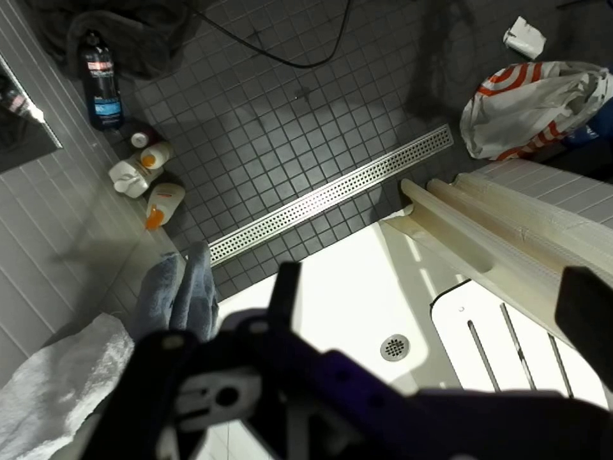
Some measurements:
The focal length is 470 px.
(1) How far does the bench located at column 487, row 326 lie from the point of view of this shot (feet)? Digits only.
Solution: 4
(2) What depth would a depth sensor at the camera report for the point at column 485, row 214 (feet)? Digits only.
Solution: 4
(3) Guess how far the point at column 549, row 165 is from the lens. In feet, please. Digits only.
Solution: 4
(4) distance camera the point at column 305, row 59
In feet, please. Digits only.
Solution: 4
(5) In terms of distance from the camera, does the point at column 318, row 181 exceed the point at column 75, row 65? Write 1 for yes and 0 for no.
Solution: 1
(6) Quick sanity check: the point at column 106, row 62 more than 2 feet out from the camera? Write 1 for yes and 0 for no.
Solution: 1
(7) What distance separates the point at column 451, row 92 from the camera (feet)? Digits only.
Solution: 4
